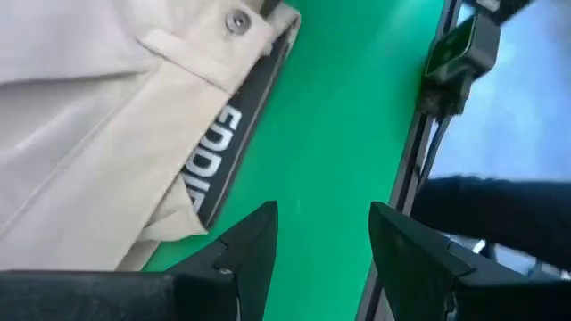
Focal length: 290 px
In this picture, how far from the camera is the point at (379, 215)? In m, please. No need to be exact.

Looks like 0.09 m.

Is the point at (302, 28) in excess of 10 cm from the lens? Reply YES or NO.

YES

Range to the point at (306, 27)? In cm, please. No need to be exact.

Maybe 25 cm.

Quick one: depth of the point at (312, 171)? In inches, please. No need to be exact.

That's 8 in.

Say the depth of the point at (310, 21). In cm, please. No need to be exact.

Depth: 25 cm.

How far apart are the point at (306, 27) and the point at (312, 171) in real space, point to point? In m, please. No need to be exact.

0.13 m or so.

